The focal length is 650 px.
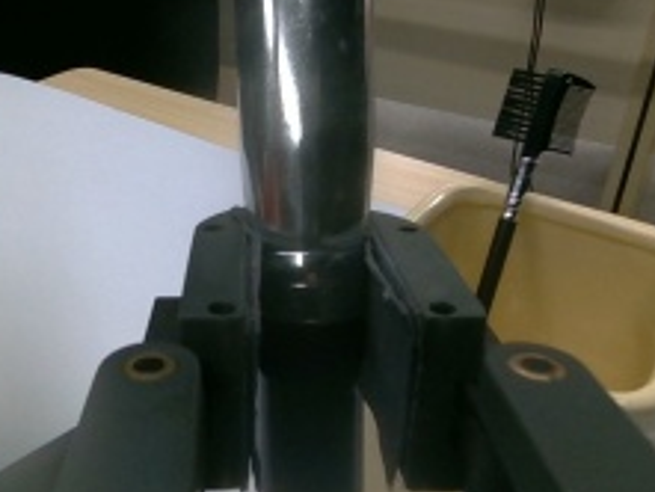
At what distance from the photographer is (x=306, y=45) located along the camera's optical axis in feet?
0.261

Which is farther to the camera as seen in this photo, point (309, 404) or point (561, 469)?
point (309, 404)

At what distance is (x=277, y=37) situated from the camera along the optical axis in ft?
0.263

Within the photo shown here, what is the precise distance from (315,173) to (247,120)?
1.2 centimetres

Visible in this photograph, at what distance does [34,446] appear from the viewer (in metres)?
0.258

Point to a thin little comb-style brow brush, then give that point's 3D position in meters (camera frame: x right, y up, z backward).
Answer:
[532,152], at (0.063, 0.029, -0.208)

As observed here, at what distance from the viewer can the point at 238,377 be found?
0.239 feet

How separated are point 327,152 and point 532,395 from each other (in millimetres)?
36

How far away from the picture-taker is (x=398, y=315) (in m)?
0.079

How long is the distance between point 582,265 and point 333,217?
0.153 metres

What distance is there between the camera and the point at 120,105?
0.604 meters

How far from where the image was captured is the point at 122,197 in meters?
0.422

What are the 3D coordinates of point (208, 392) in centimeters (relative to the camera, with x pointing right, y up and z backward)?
(-1.4, -1.7, -7.3)

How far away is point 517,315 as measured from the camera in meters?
0.237

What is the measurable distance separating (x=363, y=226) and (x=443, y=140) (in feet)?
5.127

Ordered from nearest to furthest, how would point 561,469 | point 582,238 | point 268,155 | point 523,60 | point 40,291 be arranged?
point 561,469 < point 268,155 < point 582,238 < point 40,291 < point 523,60

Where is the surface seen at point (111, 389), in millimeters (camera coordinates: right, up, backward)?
(-22, -14, -62)

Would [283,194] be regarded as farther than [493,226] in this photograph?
No
